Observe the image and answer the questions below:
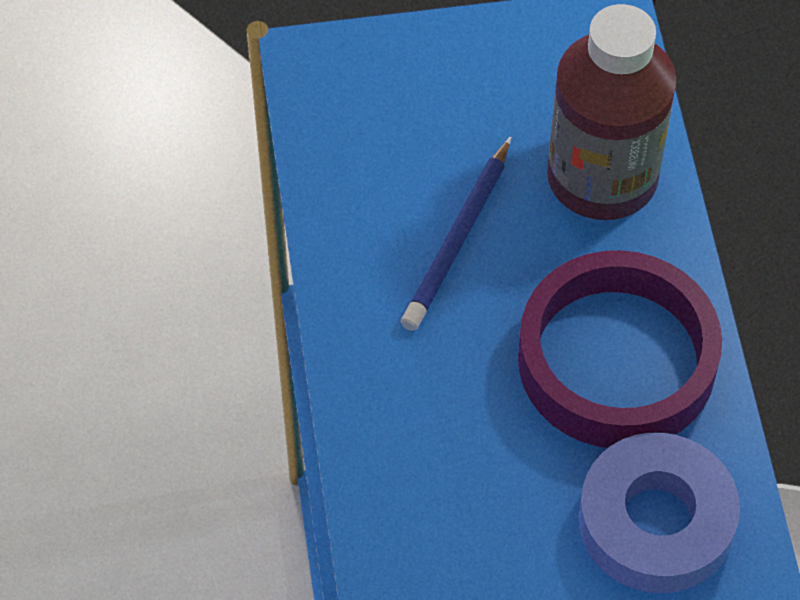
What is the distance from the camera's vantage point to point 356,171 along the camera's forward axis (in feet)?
3.66

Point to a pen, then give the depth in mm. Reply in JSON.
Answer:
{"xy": [455, 239], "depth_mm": 1085}

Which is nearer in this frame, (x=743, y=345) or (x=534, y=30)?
(x=534, y=30)

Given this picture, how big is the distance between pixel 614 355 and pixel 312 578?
1.814ft

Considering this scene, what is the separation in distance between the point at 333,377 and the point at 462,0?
1.79m

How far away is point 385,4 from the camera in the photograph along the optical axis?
2791 mm

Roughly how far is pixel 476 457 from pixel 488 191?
0.471ft

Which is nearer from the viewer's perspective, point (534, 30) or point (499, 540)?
point (499, 540)

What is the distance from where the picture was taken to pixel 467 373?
1.06 m

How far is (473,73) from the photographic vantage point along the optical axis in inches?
45.14

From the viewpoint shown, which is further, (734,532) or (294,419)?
(294,419)

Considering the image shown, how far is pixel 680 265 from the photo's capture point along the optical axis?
1.09 metres

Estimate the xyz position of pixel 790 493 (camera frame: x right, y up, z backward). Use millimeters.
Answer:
(274, -136, -1565)

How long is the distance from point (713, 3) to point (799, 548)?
1335 millimetres

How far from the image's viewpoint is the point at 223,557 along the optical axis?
5.196 ft

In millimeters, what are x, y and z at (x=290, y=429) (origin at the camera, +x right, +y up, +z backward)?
(-75, -89, -1537)

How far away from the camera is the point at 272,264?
4.435 feet

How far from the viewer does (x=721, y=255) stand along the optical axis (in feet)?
8.54
